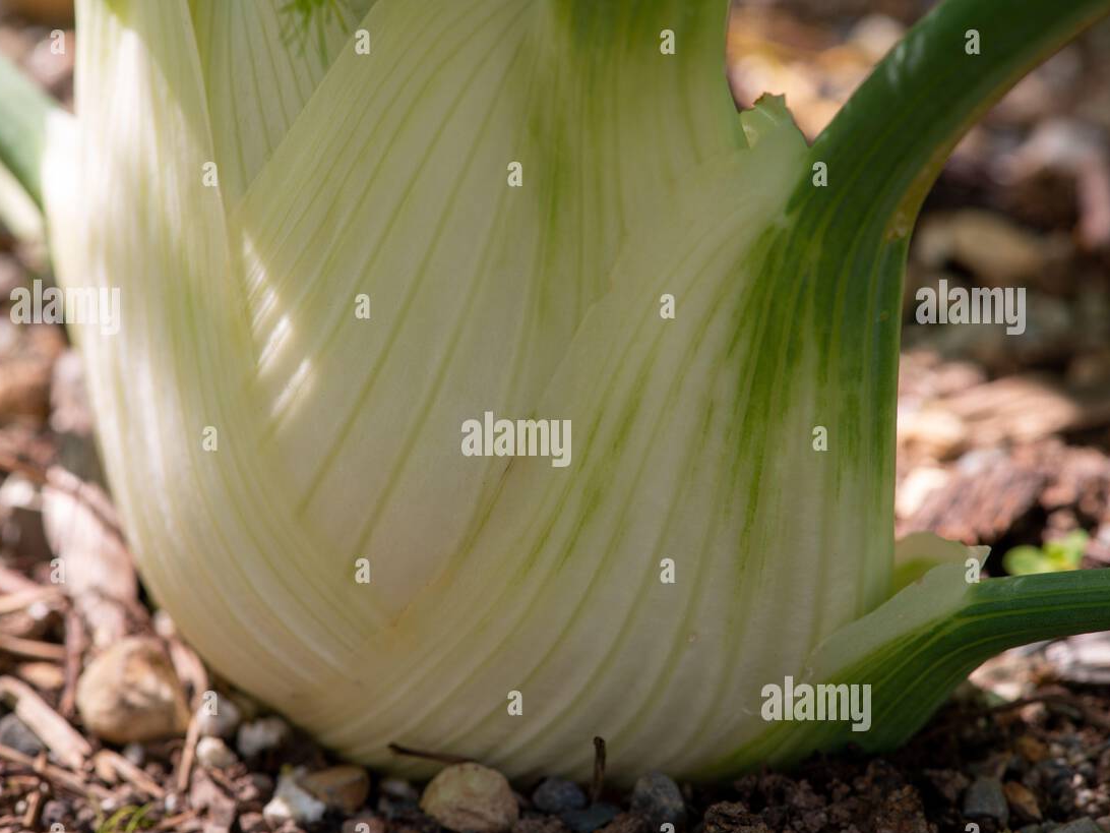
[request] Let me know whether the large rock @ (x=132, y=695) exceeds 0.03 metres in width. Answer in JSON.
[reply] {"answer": false}
